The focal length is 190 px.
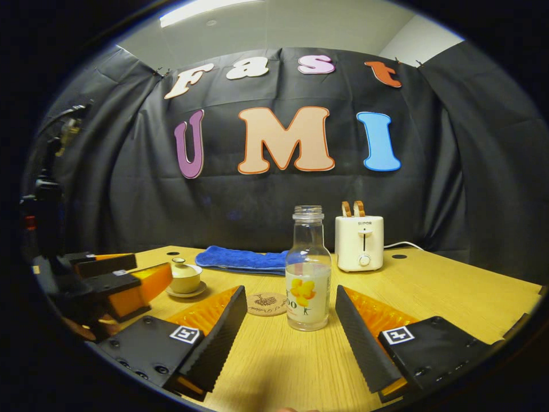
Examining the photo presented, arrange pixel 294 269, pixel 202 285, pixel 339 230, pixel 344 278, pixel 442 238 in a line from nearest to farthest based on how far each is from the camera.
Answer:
1. pixel 294 269
2. pixel 202 285
3. pixel 344 278
4. pixel 339 230
5. pixel 442 238

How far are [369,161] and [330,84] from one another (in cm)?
44.8

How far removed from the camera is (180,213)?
2.475 feet

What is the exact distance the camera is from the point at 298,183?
2.128 ft

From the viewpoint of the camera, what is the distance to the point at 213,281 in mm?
402

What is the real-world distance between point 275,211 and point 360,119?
544mm

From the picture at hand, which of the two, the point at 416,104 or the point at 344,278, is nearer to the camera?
the point at 344,278

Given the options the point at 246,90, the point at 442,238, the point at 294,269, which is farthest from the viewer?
the point at 246,90

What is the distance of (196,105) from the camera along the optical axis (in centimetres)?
73.4

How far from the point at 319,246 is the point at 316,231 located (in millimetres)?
22

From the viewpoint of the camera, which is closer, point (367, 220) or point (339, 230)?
point (367, 220)

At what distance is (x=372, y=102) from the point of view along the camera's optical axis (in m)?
0.586

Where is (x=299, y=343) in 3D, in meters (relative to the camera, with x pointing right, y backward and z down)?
(0.026, -0.175, 0.205)

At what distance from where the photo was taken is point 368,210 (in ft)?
1.979

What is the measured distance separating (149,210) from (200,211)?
27.1 centimetres

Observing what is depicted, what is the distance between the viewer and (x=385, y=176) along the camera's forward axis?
584 mm

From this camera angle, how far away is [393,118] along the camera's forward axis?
56.8 centimetres

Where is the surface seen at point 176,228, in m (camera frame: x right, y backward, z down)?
(-0.460, -0.758, 0.111)

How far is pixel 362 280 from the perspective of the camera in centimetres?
36.7

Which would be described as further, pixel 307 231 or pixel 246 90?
pixel 246 90

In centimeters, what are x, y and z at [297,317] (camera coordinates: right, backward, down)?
(2.6, -20.2, 17.0)

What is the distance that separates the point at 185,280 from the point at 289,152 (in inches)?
22.20

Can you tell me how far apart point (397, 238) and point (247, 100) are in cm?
91.5
